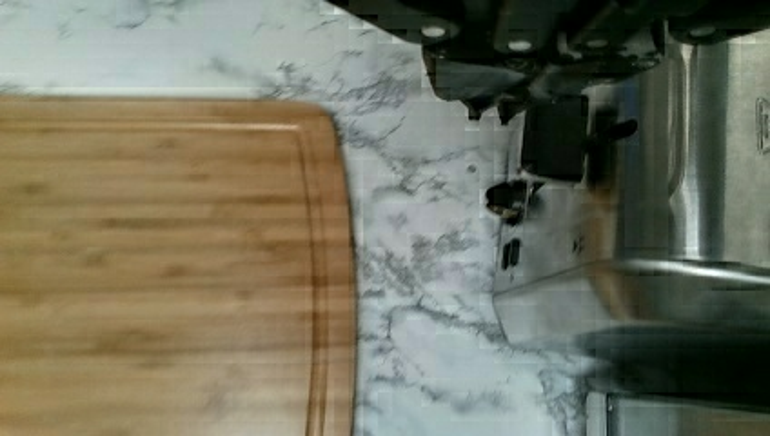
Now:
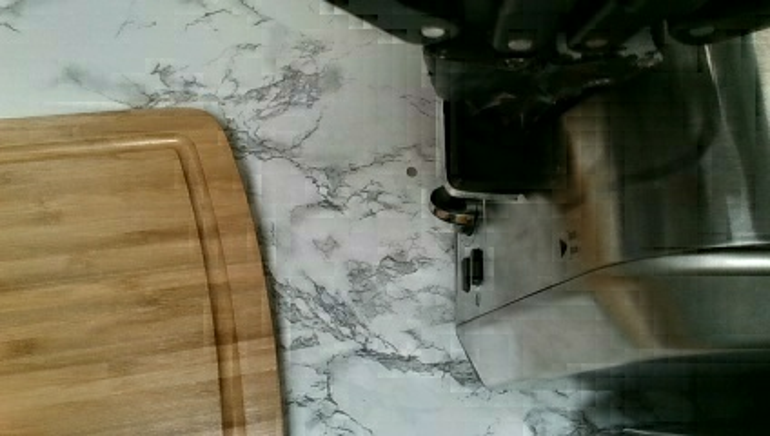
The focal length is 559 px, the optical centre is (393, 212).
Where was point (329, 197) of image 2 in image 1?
[404, 182]
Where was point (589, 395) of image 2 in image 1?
[590, 363]
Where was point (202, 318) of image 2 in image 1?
[304, 266]
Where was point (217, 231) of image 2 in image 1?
[320, 201]
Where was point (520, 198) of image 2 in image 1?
[556, 203]
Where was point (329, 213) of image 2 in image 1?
[403, 195]
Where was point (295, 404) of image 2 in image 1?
[363, 339]
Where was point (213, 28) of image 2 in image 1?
[328, 35]
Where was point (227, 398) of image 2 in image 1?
[317, 327]
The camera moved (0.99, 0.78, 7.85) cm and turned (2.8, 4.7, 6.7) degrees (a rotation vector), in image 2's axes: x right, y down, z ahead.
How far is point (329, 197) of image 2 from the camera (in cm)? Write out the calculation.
Same point in image 1: (404, 182)
Lens distortion: small
Without the rotation = (404, 182) rotated by (-2.8, -4.7, -6.7) degrees = (356, 211)
Shift in x = 356 − 329 = 27 px
Pixels from centre = 356 − 393 = -37 px
Depth = (focal length × move right − pixels from centre × move ahead) / shift = (559 × 0.99 − (-37) × 7.85) / 27 = (553.41 − (-290.45)) / 27 = 843.86 / 27 = 31.3 cm
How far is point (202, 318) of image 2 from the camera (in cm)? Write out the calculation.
Same point in image 1: (304, 266)
Lens distortion: small
Without the rotation = (304, 266) rotated by (-2.8, -4.7, -6.7) degrees = (264, 308)
Shift in x = 264 − 202 = 62 px
Pixels from centre = 264 − 393 = -129 px
Depth = (focal length × move right − pixels from centre × move ahead) / shift = (559 × 0.99 − (-129) × 7.85) / 62 = (553.41 − (-1012.65)) / 62 = 1566.06 / 62 = 25.3 cm
